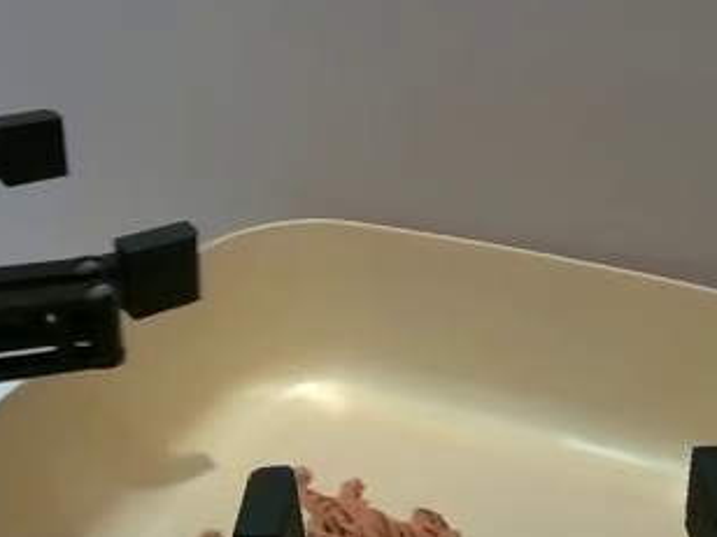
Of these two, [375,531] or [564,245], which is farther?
[564,245]

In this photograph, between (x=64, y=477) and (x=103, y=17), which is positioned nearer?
(x=64, y=477)

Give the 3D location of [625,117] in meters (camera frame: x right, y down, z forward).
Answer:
(0.093, -0.053, 0.312)

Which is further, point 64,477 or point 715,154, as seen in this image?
point 64,477

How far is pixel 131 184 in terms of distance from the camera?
16.88 inches

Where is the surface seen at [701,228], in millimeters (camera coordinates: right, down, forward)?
(125, -15, 322)

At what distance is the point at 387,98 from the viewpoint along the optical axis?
34.9 cm

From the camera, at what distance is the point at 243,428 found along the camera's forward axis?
0.397 meters

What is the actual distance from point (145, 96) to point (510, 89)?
0.522ft

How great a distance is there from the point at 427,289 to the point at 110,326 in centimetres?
19.3

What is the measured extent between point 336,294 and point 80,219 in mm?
141

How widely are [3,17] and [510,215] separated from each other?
227 millimetres

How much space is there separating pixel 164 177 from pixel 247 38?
0.087m

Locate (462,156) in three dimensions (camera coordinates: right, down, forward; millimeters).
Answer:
(40, -43, 350)

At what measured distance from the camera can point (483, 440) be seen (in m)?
0.379

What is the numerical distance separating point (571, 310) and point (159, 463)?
6.82 inches

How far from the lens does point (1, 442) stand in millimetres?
312

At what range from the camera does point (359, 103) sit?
0.356 m

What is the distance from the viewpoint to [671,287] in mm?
321

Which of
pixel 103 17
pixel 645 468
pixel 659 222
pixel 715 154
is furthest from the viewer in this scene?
pixel 103 17

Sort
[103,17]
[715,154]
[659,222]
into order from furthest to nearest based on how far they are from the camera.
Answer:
[103,17]
[659,222]
[715,154]

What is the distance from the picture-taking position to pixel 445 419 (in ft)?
1.277

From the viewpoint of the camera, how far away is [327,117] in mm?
365
